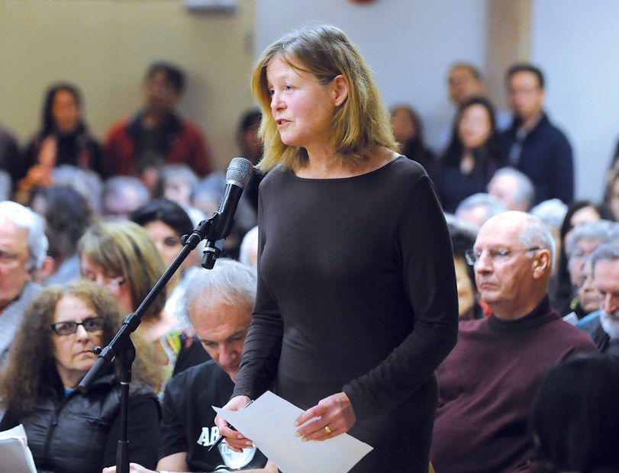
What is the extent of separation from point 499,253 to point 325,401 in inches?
97.4

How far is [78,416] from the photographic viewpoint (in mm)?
6195

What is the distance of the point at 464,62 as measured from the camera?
16.1 m

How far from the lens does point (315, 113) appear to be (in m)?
4.41

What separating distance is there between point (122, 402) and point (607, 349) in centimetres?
232

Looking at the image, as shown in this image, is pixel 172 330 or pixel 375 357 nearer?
pixel 375 357

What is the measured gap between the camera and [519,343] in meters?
6.20

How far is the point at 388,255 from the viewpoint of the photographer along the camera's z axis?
4.25m

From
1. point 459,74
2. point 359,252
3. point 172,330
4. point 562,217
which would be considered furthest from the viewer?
point 459,74

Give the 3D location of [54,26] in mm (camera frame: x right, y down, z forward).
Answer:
(-2114, -1744, 17281)

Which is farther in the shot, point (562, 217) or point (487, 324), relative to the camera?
point (562, 217)

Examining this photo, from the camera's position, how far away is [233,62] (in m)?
17.2

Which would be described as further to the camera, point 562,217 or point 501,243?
point 562,217

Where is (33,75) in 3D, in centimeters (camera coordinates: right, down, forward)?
(-228, -133, 1722)

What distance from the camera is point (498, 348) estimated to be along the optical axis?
20.6 feet

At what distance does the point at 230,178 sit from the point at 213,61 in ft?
41.6

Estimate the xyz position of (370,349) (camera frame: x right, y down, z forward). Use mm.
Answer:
(126, 231, 4285)

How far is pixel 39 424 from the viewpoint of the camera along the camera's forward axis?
6.27 m

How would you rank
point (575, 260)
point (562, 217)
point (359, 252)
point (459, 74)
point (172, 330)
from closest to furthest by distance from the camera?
point (359, 252)
point (172, 330)
point (575, 260)
point (562, 217)
point (459, 74)

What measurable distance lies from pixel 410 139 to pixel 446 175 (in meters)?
1.56

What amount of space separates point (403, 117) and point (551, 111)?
1.47 m

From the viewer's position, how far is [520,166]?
44.4ft

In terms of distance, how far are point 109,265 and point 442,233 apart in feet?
12.0
